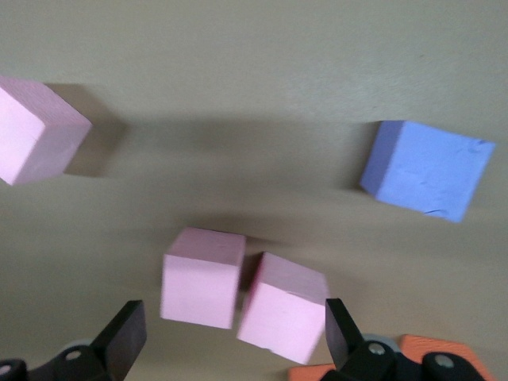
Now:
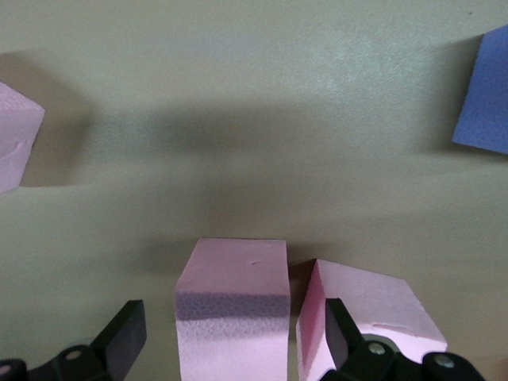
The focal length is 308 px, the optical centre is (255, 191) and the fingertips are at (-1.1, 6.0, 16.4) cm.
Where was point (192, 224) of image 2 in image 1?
[183, 215]
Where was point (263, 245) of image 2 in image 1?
[228, 237]
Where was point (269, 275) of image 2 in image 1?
[228, 254]
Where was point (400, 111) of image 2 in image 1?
[328, 159]
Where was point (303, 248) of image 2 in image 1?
[257, 244]
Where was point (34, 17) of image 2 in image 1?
[97, 63]
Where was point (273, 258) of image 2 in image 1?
[234, 245]
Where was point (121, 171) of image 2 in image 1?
[140, 170]
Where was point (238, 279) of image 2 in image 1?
[207, 254]
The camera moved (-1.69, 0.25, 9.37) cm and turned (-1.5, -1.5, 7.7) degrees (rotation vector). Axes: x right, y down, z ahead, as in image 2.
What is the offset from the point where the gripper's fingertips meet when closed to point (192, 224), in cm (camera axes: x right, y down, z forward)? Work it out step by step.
In image 1: (183, 215)
Lens distortion: small
Without the rotation = (183, 215) rotated by (1.5, 1.5, -7.7) degrees = (195, 216)
Shift in y = 216 − 224 = -8 px, too small to triangulate
Estimated depth ≈ 21.2 cm
Right of the camera = (x − centre x) × depth / focal length = (192 − 255) × 21.2 / 308 = -4.3 cm
Down from the camera = (y − centre y) × depth / focal length = (224 − 191) × 21.2 / 308 = 2.3 cm
From the fingertips = (right, down, depth) − fingertips = (-4.3, 2.3, 21.2) − (-1.1, 6.0, 16.4) = (-3.2, -3.7, 4.8) cm
Would closing now pinch that exact spot? no
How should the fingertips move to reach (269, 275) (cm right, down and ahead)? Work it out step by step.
In image 1: (228, 254)
Lens distortion: small
Without the rotation = (228, 254) rotated by (1.5, 1.5, -7.7) degrees = (244, 248)
Shift in y = 248 − 275 = -27 px
Pixels from centre = 248 − 191 = 57 px
Depth = (focal length × move down − pixels from centre × move ahead) / shift = (308 × 0.25 − 57 × 9.37) / (-27) = (77 − 534.09) / (-27) = -457.09 / (-27) = 16.9 cm
Right of the camera = (x − centre x) × depth / focal length = (269 − 255) × 16.9 / 308 = 0.8 cm
Down from the camera = (y − centre y) × depth / focal length = (275 − 191) × 16.9 / 308 = 4.6 cm
From the fingertips = (right, down, depth) − fingertips = (0.8, 4.6, 16.9) − (-1.1, 6.0, 16.4) = (1.9, -1.4, 0.5) cm
Would closing now pinch that exact spot? maybe
